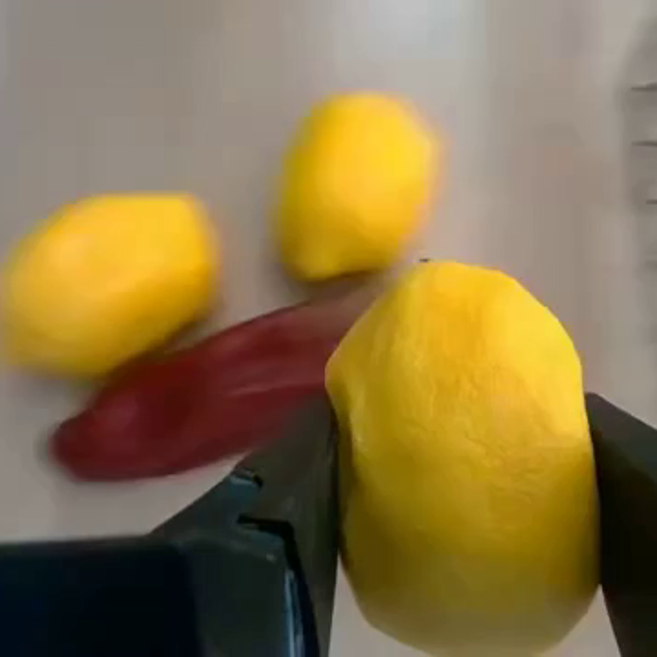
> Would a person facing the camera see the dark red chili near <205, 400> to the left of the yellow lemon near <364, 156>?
no
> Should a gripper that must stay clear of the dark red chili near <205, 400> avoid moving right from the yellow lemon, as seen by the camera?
no
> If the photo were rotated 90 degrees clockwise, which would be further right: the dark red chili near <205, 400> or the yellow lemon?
the yellow lemon
